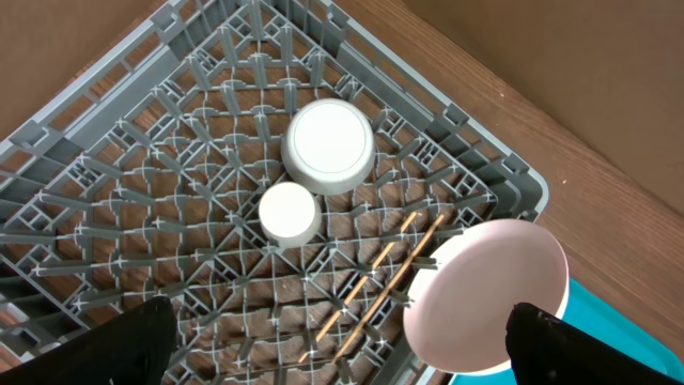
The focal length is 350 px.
**Estimate the camera's range to the surface at (55, 230). Measure in centimetres. Round it. Number only.**
42

**Which object, the surface at (167, 194) or the surface at (597, 168), has more distance to the camera?**
surface at (597, 168)

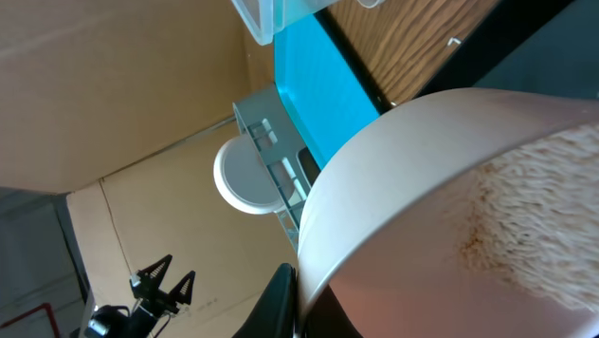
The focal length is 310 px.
**Estimate the camera's range to the surface at (460, 145). Measure in centimetres. Round it. Number only.**
6

**Which object, the surface at (145, 147) or the surface at (12, 227), has more distance to the camera?**
surface at (12, 227)

